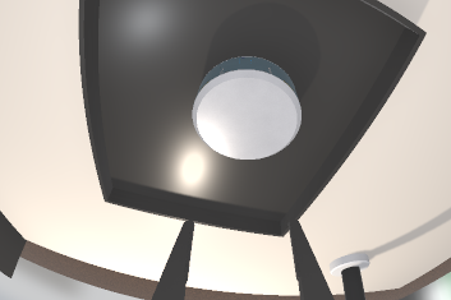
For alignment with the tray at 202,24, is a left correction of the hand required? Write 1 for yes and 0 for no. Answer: 1
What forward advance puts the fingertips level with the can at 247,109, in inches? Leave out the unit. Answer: 3.5
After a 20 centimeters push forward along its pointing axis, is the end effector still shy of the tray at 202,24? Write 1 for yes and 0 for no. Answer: 0
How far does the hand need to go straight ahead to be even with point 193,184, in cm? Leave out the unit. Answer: 13.7
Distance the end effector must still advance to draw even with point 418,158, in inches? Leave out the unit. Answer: 5.0
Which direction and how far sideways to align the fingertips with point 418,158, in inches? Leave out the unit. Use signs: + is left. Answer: -8.8
